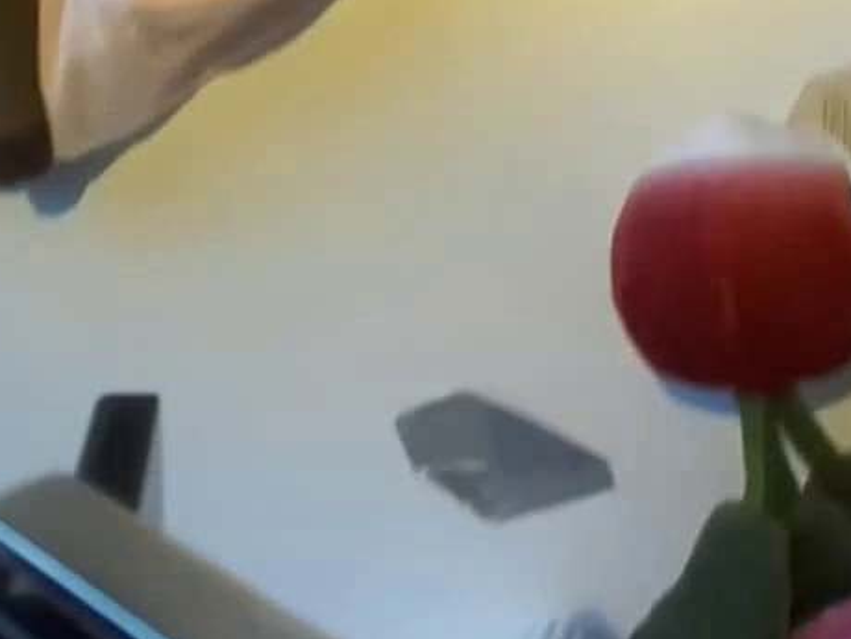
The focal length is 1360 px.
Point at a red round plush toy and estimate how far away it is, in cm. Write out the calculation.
Location: (748, 260)
Edge pixels: (742, 156), (760, 393)
Size in pixels = sqrt((760 - 742)^2 + (393 - 156)^2) = 238 px
Actual size ≈ 6.9 cm
Distance = focal length * actual size / size in pixels = 1360 * 6.9 / 238 = 39.4 cm
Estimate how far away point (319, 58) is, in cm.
48.2
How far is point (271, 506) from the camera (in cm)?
50.9
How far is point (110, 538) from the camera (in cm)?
10.7
